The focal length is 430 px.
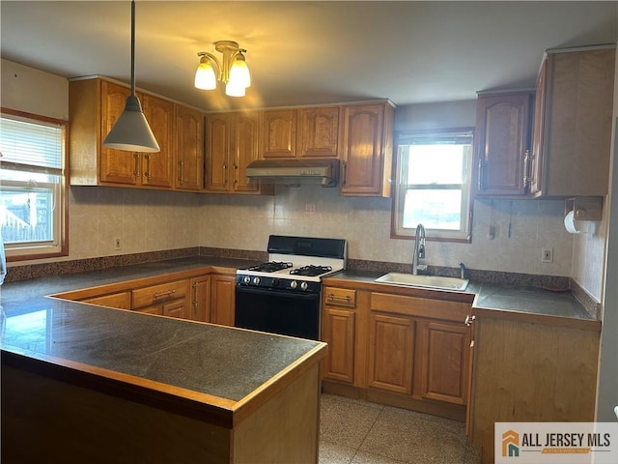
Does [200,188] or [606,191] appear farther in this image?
[200,188]

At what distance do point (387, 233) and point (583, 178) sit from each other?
63.4 inches

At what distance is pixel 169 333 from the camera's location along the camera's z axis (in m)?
1.65

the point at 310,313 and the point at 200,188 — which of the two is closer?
the point at 310,313

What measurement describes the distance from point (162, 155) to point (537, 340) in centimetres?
291

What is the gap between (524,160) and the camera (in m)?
2.79

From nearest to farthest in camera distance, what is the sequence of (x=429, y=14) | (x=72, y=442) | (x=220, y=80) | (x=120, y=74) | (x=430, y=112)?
(x=72, y=442) < (x=429, y=14) < (x=220, y=80) < (x=120, y=74) < (x=430, y=112)

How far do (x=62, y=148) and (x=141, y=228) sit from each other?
3.05ft

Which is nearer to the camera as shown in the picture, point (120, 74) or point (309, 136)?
point (120, 74)

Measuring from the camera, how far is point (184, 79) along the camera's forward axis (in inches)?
115

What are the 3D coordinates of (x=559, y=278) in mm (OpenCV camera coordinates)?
(1779, 333, 3047)

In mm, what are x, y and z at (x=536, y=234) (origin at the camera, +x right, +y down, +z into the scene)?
(1652, 18, 3117)

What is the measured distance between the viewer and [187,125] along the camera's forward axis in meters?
3.71

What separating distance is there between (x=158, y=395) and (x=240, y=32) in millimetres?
1688

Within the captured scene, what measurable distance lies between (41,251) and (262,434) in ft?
7.85

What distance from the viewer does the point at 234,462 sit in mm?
1108

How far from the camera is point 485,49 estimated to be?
223 cm

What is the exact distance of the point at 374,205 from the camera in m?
3.63

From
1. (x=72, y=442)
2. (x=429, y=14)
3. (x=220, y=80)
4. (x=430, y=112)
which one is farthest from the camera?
(x=430, y=112)

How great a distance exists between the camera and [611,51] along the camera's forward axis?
2.10m

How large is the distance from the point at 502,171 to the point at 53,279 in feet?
10.1

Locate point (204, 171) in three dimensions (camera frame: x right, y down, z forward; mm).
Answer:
(-957, -551, 3920)

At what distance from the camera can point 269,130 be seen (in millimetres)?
3650
